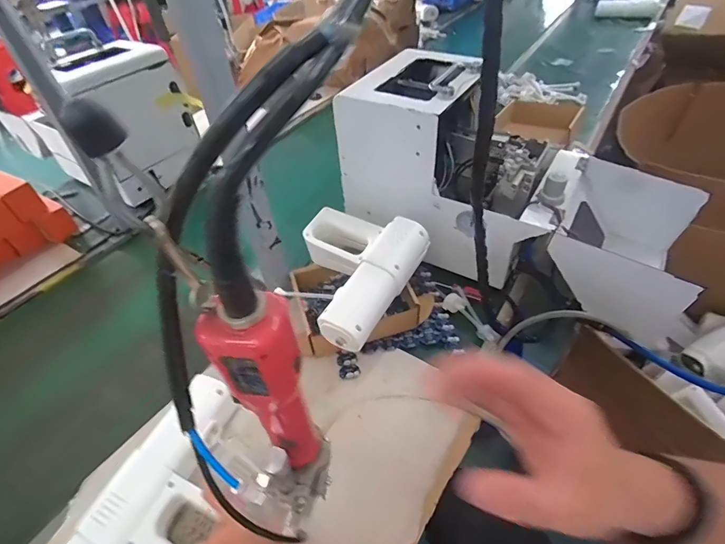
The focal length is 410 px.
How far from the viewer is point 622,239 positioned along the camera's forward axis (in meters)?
0.722

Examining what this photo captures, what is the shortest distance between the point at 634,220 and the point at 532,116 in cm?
39.8

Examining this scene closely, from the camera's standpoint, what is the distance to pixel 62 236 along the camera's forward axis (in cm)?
84.7

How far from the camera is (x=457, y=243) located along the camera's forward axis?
25.13 inches

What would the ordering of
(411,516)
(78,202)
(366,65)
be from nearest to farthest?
(411,516) → (78,202) → (366,65)

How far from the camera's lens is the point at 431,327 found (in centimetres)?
60.9

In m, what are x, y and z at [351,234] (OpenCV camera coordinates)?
(-0.017, -0.057, 0.626)

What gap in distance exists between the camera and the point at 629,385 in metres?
0.656

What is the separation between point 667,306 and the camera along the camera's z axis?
0.518 metres

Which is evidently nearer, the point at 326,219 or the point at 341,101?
the point at 341,101

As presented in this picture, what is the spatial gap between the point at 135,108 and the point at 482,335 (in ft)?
2.660

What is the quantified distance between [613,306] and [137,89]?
0.930m

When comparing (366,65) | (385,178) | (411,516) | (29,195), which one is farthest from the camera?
(366,65)

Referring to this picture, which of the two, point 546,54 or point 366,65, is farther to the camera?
point 546,54

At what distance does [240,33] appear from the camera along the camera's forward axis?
241.9 cm

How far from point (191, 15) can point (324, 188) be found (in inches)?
34.56

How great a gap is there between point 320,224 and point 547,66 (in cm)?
116.2

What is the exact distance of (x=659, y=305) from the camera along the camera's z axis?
522 mm

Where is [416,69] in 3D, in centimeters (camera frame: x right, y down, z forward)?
(8.9, -33.4, 67.1)

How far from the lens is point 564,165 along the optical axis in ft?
2.091

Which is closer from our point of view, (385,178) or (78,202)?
(385,178)

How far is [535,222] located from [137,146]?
2.724 ft

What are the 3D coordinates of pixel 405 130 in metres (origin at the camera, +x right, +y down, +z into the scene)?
(0.059, -0.194, 0.558)
